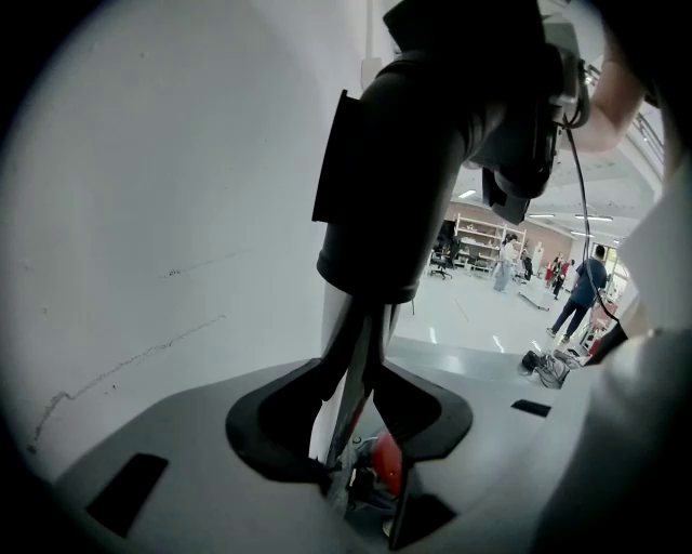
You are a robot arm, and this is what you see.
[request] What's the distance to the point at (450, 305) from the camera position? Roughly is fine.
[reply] 2.7 m
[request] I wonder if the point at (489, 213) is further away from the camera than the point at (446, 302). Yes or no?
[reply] yes
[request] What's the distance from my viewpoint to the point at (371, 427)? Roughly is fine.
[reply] 0.6 m
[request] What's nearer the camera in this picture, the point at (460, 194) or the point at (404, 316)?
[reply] the point at (404, 316)
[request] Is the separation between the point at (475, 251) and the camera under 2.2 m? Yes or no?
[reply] no
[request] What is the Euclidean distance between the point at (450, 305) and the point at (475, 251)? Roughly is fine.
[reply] 3.2 m
